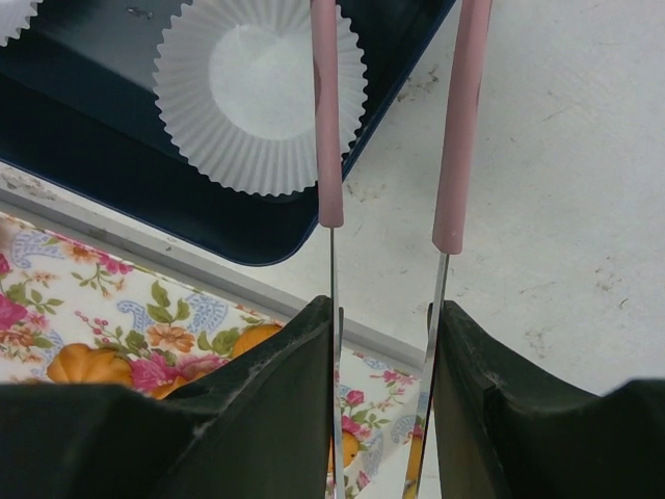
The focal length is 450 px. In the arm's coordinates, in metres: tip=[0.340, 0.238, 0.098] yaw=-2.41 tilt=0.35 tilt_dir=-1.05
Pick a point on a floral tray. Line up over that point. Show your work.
Floral tray: at (54, 296)
Going straight down, the gripper lands at: (372, 198)
Gap right in the picture ≈ -0.165 m
Gap up in the picture ≈ -0.049 m
Picture right, in the arm's axes = (cos(yaw), sin(yaw)) = (cos(-2.41), sin(-2.41)) = (-0.744, -0.668)
Picture up, in the arm's axes = (-sin(yaw), cos(yaw)) = (0.668, -0.744)
Move = gap right * picture right + gap up * picture up = -0.165 * (-0.744, -0.668) + (-0.049) * (0.668, -0.744) = (0.090, 0.147) m
New position = tip + move = (0.340, 0.238) + (0.090, 0.147) = (0.430, 0.385) m
Length of the move = sqrt(0.090^2 + 0.147^2) = 0.172 m
Lined up before moving (within 0.02 m)? 0.172 >= 0.02, so no
